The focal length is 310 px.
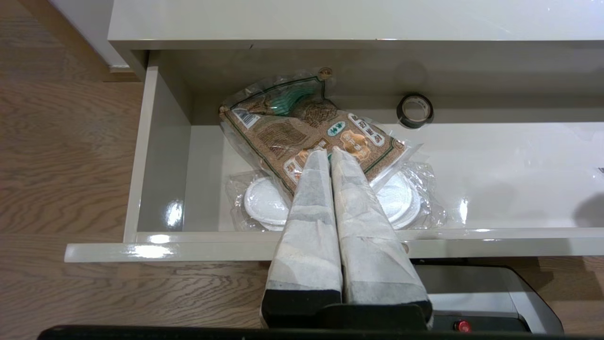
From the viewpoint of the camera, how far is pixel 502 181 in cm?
57.5

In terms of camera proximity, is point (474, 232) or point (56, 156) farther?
point (56, 156)

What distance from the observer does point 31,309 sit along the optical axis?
2.993 feet

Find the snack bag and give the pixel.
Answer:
(302,131)

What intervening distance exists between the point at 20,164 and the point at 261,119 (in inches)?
39.12

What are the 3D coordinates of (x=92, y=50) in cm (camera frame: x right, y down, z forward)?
(-66.5, -38.3, 97.0)

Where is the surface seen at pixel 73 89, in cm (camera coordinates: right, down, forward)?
(-82.0, -29.5, 109.6)

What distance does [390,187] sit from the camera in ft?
1.708

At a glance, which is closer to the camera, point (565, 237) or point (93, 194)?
point (565, 237)

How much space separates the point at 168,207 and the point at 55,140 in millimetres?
852

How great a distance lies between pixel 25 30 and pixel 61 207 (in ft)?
2.360

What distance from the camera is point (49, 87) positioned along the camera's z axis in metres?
1.103

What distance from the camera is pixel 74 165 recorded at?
1.023m

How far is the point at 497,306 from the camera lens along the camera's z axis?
656 mm

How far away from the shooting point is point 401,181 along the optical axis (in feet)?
1.742

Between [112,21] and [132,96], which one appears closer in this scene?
[112,21]

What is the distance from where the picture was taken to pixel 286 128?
21.72 inches
